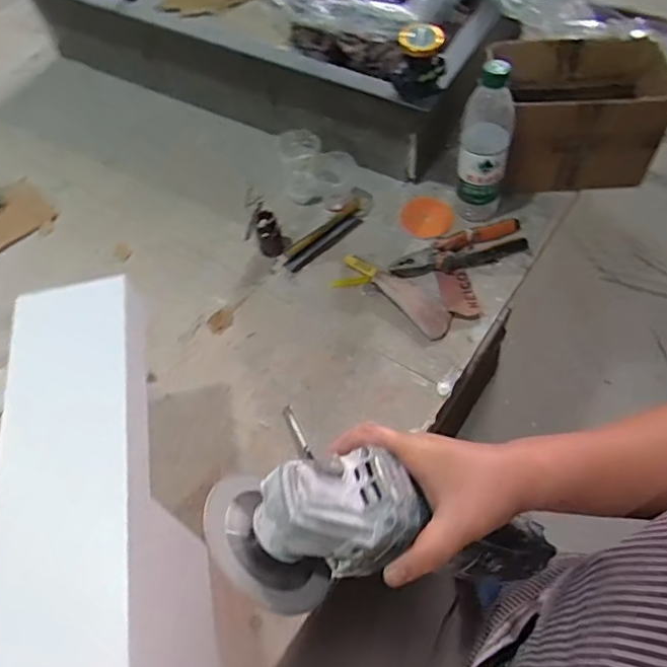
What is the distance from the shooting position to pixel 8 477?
0.426 m

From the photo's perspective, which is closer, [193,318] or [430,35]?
[430,35]

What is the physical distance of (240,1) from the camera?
1.167 meters

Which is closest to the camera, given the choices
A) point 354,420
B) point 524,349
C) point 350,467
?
point 350,467

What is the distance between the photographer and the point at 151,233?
0.874 meters

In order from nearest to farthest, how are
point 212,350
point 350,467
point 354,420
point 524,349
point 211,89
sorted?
point 350,467 → point 354,420 → point 212,350 → point 211,89 → point 524,349

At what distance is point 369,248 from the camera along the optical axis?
2.694 feet

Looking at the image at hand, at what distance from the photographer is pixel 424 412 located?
0.686m

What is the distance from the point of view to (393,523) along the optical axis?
0.339 meters

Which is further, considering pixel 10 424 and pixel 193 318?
pixel 193 318

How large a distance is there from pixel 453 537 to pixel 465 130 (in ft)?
1.889

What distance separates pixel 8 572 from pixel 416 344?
1.625 ft

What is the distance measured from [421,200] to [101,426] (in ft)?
1.923

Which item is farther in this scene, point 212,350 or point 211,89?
point 211,89

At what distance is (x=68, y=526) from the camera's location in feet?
1.367

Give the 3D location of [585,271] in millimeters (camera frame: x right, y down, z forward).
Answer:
(754, -186, 1684)

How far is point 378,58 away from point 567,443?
0.813 meters

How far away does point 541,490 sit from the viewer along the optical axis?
380 mm

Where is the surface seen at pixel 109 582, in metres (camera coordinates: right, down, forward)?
(-0.155, 0.172, 0.398)

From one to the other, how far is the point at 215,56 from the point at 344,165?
247mm

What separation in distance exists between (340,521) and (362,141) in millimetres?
656

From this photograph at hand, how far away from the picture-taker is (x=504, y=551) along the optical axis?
42.4 cm

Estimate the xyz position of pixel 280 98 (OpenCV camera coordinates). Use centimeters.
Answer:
(-8.1, -35.7, 87.2)
